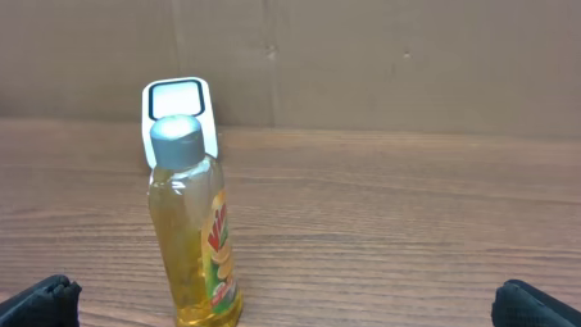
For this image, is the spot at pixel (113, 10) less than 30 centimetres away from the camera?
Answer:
nope
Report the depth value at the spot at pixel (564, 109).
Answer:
Roughly 0.55 metres from the viewpoint.
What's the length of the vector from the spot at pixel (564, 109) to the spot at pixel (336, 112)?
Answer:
~0.31 metres
